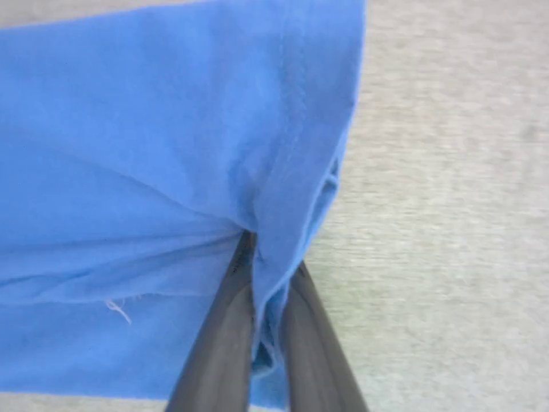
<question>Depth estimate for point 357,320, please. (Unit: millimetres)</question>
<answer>119 mm</answer>
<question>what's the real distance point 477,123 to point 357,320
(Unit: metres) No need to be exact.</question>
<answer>0.09 m</answer>
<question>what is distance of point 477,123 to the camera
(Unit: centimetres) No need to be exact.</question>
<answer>11 cm</answer>
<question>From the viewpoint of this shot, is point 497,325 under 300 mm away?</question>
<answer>yes</answer>
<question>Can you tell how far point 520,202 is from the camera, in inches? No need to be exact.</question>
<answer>5 in</answer>
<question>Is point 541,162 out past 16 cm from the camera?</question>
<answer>no</answer>
